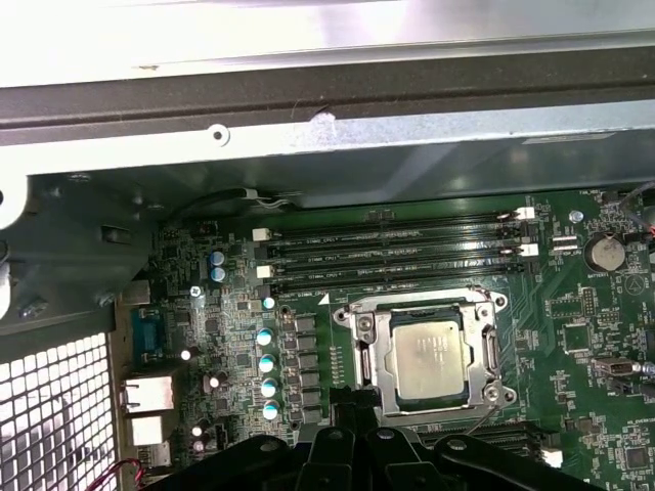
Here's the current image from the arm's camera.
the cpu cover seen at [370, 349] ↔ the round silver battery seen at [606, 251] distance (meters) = 0.151
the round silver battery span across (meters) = 0.021
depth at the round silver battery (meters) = 0.236
